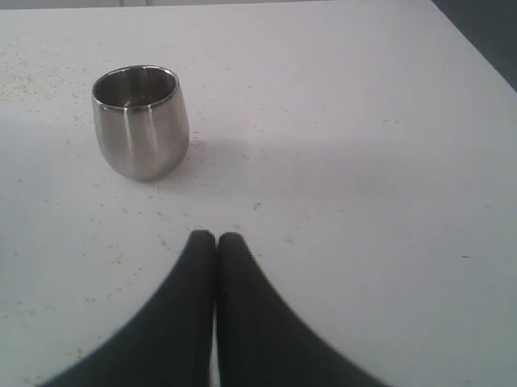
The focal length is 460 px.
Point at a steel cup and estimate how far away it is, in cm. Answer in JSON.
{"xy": [139, 122], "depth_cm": 35.2}
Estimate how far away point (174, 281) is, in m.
0.089
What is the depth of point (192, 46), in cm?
60.0
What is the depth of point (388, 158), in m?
0.397
